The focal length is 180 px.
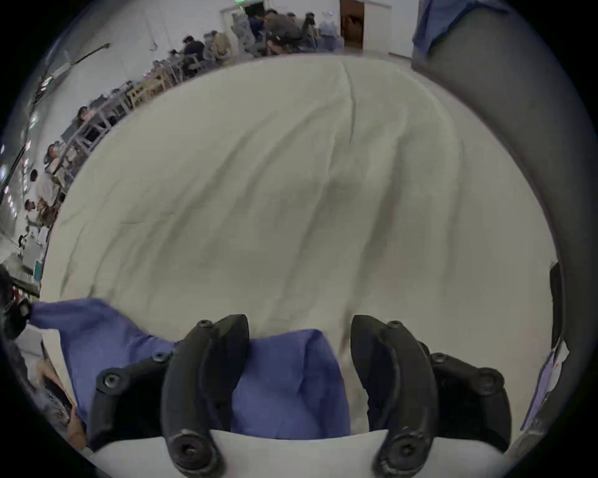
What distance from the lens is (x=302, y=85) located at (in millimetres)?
297

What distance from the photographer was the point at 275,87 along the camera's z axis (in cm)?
30.8

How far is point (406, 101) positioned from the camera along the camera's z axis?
0.829ft
